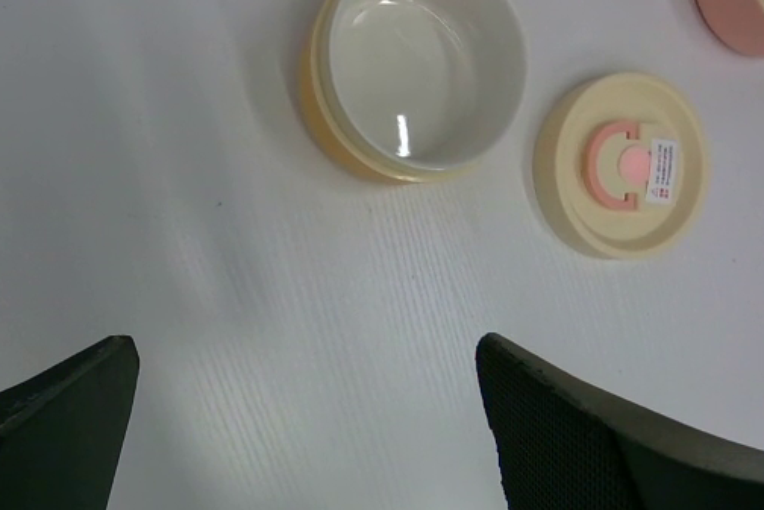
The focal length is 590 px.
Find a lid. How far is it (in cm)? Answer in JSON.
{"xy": [620, 170], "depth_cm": 36.0}
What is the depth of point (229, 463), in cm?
32.3
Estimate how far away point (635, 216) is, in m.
0.369
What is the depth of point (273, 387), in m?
0.327
